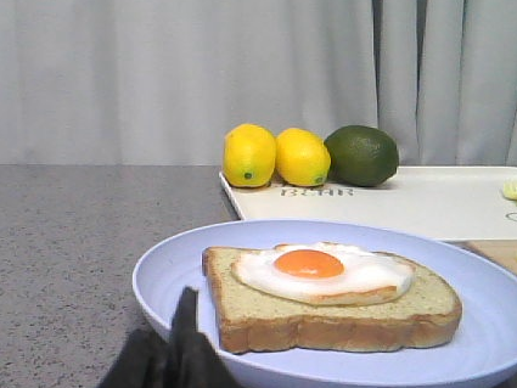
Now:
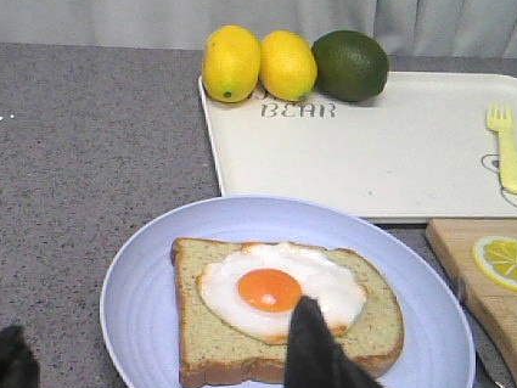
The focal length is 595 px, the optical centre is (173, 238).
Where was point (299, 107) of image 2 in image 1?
[318, 191]
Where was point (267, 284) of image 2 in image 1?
[305, 259]
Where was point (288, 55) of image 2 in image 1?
[302, 144]
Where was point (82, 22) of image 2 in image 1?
[110, 143]
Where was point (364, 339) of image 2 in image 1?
[418, 304]
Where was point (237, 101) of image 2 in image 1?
[257, 186]
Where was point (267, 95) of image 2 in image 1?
[285, 184]
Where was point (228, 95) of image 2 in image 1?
[248, 176]
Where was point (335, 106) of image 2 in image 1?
[352, 189]
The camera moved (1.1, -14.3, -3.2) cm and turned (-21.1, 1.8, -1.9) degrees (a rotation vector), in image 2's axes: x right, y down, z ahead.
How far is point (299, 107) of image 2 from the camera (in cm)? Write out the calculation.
In image 1: (318, 191)
Lens distortion: small
Without the rotation = (318, 191) rotated by (21.1, -1.8, 1.9) degrees = (318, -41)
Disparity in y = -41 - 107 = -148 px
Pixels from centre = -41 - 238 = -279 px
Depth = (focal length * move down - pixels from centre * move ahead) / disparity = (595 * (-14.3) - (-279) * (-3.2)) / (-148) = (-8508.5 - 892.8) / (-148) = -9401.3 / (-148) = 63.5 cm
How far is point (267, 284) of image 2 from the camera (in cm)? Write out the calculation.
In image 1: (305, 259)
Lens distortion: small
Without the rotation = (305, 259) rotated by (21.1, -1.8, 1.9) degrees = (295, 37)
Disparity in y = 37 - 284 = -247 px
Pixels from centre = 37 - 238 = -201 px
Depth = (focal length * move down - pixels from centre * move ahead) / disparity = (595 * (-14.3) - (-201) * (-3.2)) / (-247) = (-8508.5 - 643.2) / (-247) = -9151.7 / (-247) = 37.1 cm
